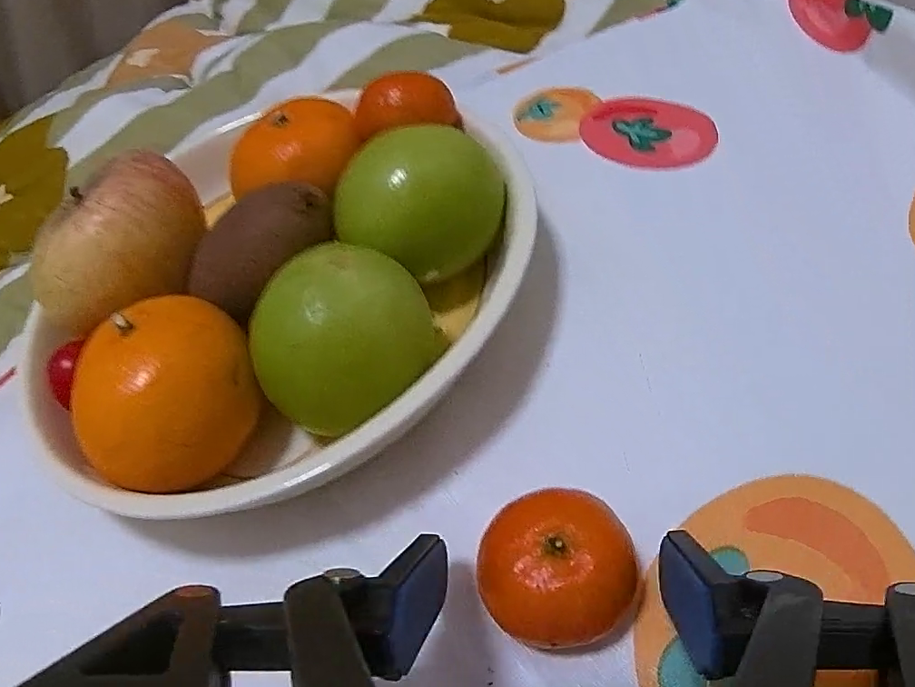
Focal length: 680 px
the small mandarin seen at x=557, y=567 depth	14.8 centimeters
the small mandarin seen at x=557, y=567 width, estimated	3.8 centimeters
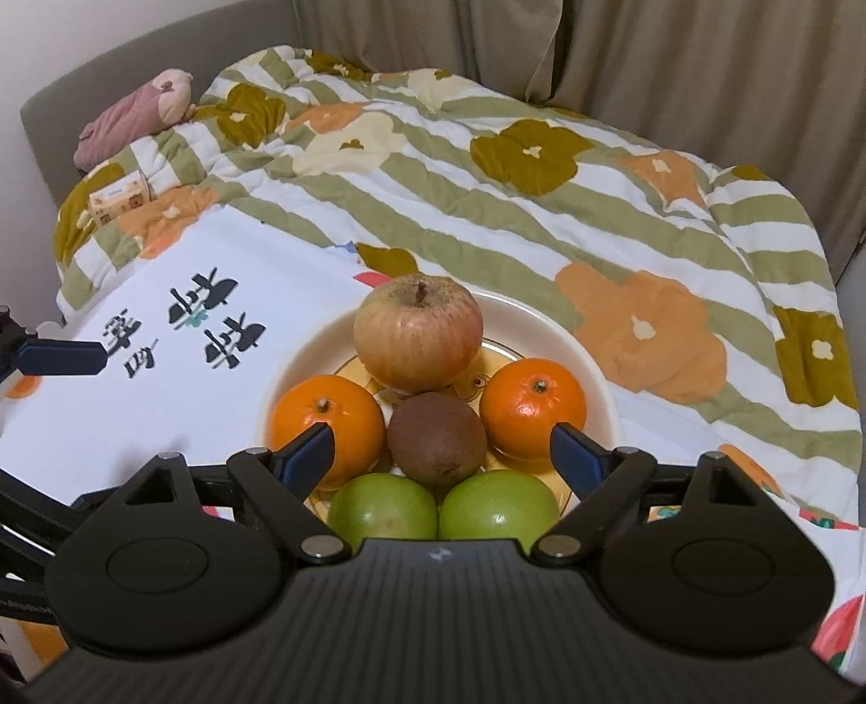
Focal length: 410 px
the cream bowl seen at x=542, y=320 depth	25.2 centimeters
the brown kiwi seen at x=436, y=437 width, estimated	4.6 centimeters
